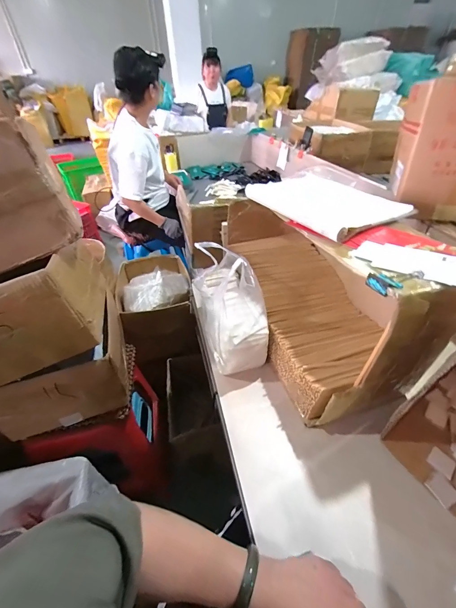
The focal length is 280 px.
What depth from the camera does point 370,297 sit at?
2.244ft

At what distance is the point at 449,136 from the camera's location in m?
0.603

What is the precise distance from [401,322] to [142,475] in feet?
2.815

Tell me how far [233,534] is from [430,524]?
0.323 metres

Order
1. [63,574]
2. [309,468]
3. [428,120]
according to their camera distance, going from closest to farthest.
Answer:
[63,574] < [309,468] < [428,120]

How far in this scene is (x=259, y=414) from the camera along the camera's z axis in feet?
1.864

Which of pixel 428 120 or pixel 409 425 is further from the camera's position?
pixel 428 120

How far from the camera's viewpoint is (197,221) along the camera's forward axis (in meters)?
0.841

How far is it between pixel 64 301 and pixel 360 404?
1.888 ft

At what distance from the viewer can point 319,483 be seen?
473mm

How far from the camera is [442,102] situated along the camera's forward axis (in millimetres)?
588

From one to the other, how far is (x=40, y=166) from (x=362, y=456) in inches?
30.38

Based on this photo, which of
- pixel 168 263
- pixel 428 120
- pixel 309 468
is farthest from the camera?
pixel 168 263

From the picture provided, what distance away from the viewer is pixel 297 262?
725 mm

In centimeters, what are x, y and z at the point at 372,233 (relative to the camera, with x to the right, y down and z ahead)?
(25.7, -12.6, 49.6)

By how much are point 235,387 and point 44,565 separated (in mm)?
428

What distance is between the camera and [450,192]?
65.1 centimetres

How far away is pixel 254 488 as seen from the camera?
46.6 cm

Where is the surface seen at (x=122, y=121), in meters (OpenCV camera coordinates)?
(-0.460, -0.800, 1.215)

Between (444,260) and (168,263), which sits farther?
(168,263)

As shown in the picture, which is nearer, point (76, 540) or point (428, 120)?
point (76, 540)

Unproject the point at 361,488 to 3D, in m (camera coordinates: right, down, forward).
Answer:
(0.224, 0.309, 0.465)

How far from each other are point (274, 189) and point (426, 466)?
643mm
